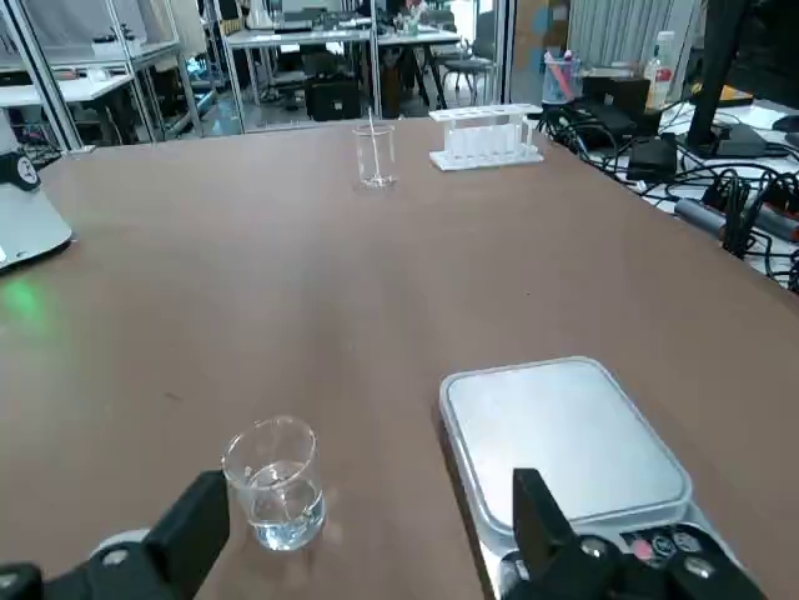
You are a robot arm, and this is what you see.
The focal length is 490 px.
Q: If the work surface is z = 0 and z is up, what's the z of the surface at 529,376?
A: 3.9 cm
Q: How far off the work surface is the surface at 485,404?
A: 3.8 cm
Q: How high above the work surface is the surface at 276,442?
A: 4.9 cm
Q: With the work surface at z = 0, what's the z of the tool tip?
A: 18.2 cm
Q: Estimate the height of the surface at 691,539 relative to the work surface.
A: 2.2 cm
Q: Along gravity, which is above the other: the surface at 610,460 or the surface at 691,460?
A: the surface at 610,460
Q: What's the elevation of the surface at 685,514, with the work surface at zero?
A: 2.2 cm
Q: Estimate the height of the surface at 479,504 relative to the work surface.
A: 3.3 cm
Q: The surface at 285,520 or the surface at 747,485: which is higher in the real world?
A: the surface at 285,520
